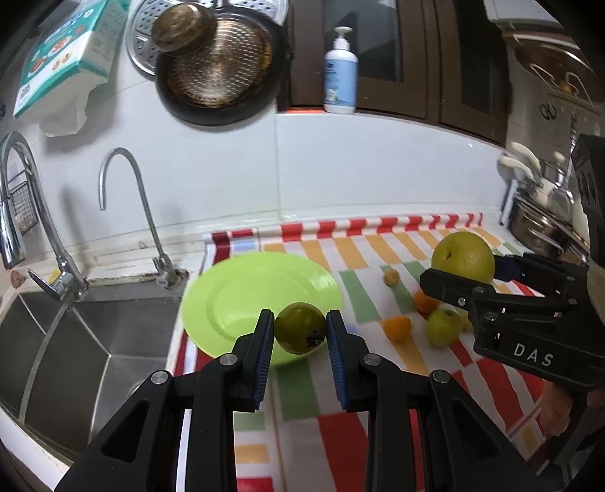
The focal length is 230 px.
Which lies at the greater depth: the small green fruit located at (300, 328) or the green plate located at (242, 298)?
the green plate
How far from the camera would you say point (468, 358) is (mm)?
223 mm
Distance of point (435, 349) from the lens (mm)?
245 mm
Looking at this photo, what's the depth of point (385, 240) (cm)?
46.8 cm
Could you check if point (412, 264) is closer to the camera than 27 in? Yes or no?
yes
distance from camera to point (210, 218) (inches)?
16.9 in
